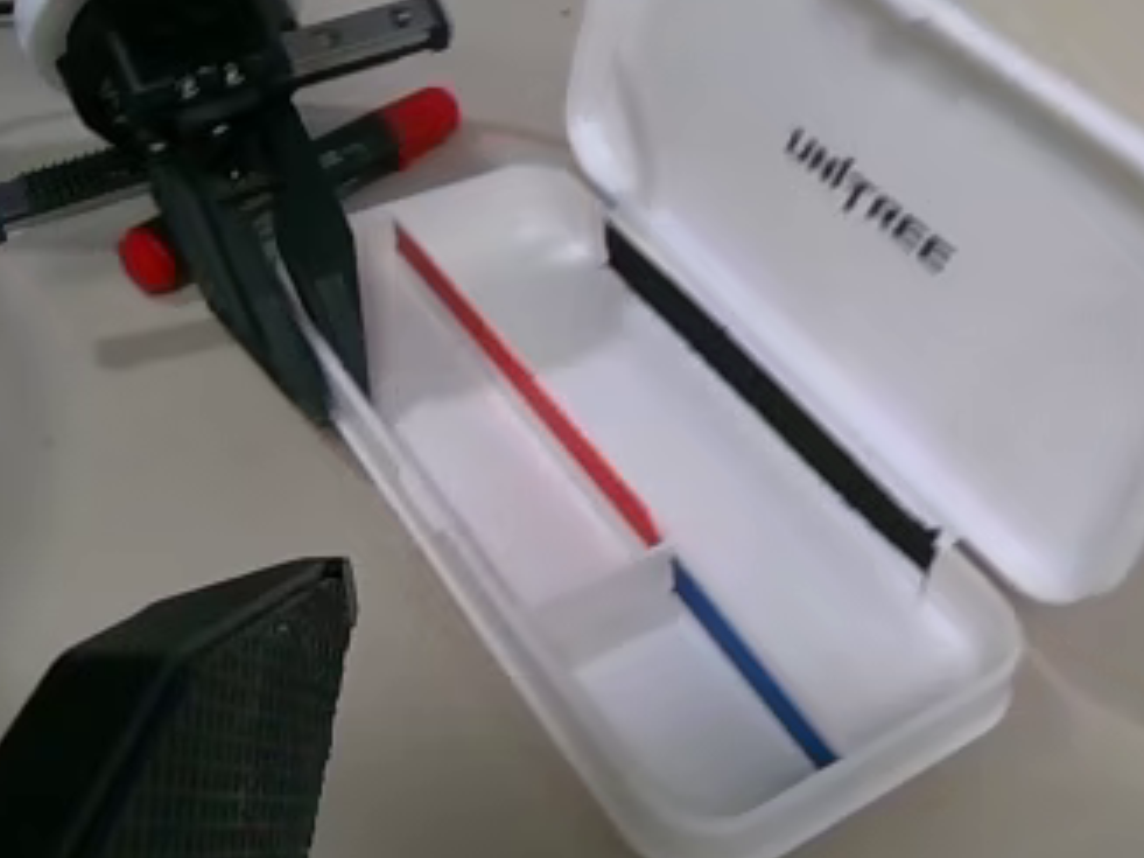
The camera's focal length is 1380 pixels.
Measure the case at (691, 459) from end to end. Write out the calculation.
True size ≈ 15.2 cm
Opposite edges: (522, 684), (1004, 44)
Size in the image = √((1004 − 522)² + (684 − 44)²) = 801 px
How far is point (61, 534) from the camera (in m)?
0.28
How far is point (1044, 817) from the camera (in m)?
0.25
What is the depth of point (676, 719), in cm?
26.3
